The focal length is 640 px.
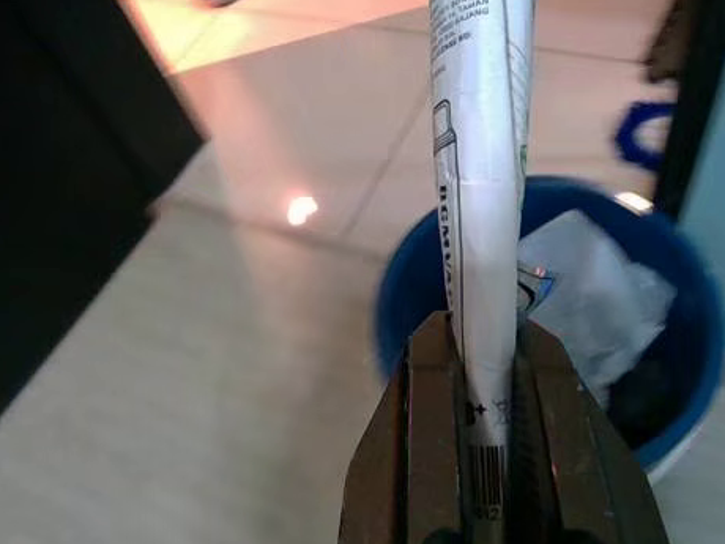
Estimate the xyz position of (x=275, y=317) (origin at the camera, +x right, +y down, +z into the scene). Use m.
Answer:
(-0.120, 0.064, 0.910)

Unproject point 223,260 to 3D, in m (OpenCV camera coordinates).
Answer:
(-0.209, -0.017, 0.986)

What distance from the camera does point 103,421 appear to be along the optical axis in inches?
35.21

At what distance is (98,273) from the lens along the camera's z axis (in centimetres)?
100.2

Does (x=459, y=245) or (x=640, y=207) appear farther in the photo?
(x=640, y=207)

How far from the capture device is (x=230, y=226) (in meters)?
1.024

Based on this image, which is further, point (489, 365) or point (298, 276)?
point (298, 276)

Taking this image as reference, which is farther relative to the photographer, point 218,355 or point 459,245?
point 218,355

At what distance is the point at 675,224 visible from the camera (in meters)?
0.547

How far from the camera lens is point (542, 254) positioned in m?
0.593

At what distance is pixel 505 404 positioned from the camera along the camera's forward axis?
0.084 m

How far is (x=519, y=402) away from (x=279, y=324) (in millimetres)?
836

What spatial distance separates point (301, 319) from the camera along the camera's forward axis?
89.7cm

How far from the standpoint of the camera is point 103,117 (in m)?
0.939

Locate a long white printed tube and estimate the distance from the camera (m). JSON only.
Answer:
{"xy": [479, 119], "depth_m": 0.080}

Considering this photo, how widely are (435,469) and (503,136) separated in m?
0.041

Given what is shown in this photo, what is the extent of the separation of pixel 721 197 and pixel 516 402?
506 mm

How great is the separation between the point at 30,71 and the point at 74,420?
1.517 feet
